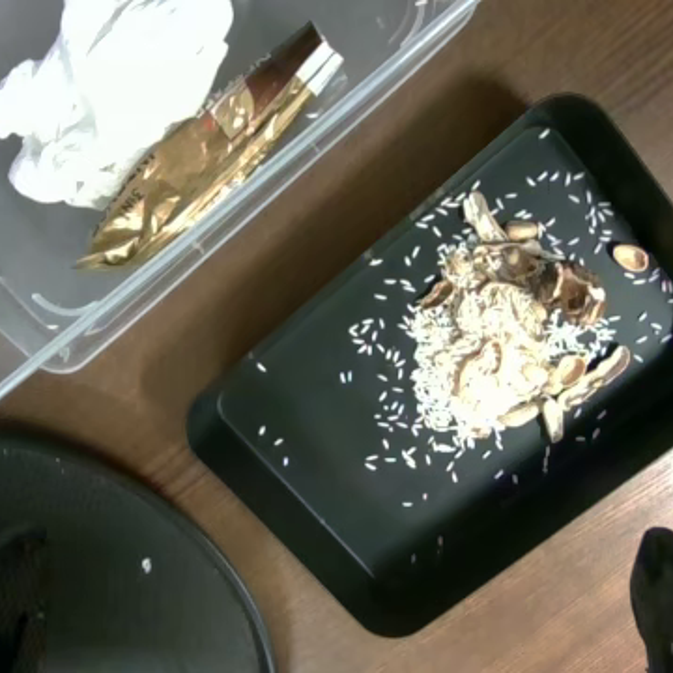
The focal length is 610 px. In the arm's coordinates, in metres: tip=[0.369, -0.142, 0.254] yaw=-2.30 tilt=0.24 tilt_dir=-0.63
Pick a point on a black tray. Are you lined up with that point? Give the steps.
Black tray: at (402, 533)
Where the gripper would land: (355, 312)
Offset right in the picture ≈ 0.030 m
Offset up in the picture ≈ -0.142 m
Picture right, in the arm's axes = (cos(yaw), sin(yaw)) = (cos(-2.30), sin(-2.30)) = (-0.666, -0.746)
Picture up, in the arm's axes = (-sin(yaw), cos(yaw)) = (0.746, -0.666)
Move = offset right × picture right + offset up × picture up = 0.030 × (-0.666, -0.746) + (-0.142) × (0.746, -0.666) = (-0.126, 0.072) m
Goal = tip + move = (0.369, -0.142) + (-0.126, 0.072) = (0.243, -0.070) m
Length of the move = √((-0.126)² + 0.072²) = 0.145 m
Lined up (within 0.02 m)? 0.145 ≥ 0.02, so no
